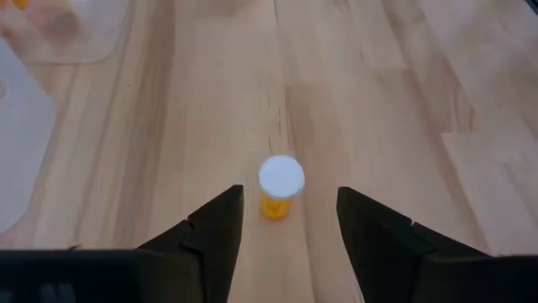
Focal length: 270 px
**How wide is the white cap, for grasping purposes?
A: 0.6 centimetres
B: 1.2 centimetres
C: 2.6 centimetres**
C: 2.6 centimetres

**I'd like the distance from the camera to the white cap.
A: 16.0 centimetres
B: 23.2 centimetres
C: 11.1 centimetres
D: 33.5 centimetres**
A: 16.0 centimetres

